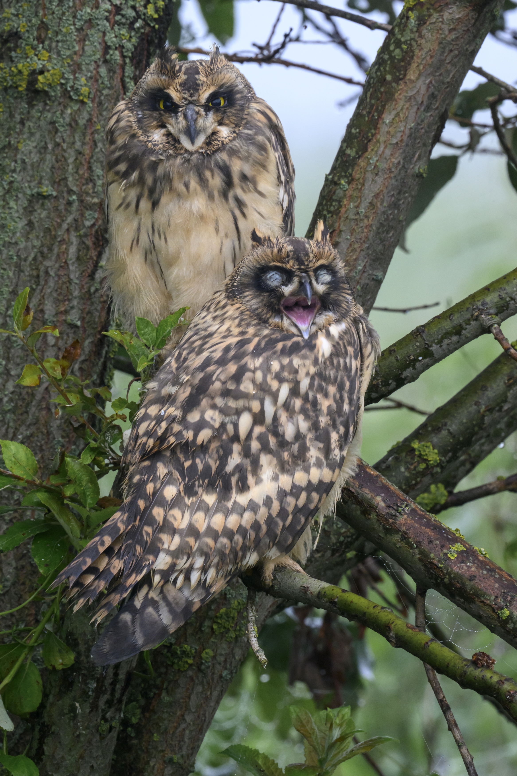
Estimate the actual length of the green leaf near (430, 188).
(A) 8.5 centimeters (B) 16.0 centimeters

(A) 8.5 centimeters

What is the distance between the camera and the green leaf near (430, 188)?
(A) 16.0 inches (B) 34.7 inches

(B) 34.7 inches

